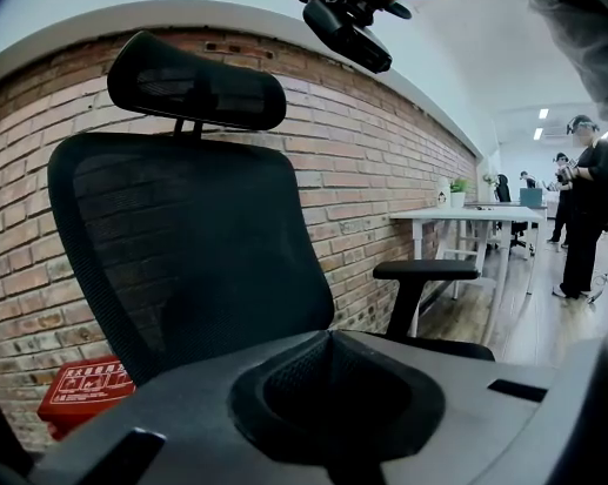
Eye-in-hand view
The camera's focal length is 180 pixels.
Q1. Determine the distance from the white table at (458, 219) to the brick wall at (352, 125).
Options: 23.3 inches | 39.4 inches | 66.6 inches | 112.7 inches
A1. 23.3 inches

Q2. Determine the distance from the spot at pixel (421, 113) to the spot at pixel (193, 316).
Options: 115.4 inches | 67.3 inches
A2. 67.3 inches

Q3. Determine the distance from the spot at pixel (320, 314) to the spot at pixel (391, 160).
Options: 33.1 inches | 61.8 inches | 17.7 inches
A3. 33.1 inches

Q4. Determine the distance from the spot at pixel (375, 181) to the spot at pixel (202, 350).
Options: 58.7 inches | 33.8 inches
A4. 33.8 inches

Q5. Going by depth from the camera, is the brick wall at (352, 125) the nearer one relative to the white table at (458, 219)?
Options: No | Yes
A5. No

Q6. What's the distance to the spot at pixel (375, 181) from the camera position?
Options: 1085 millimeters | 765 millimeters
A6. 765 millimeters

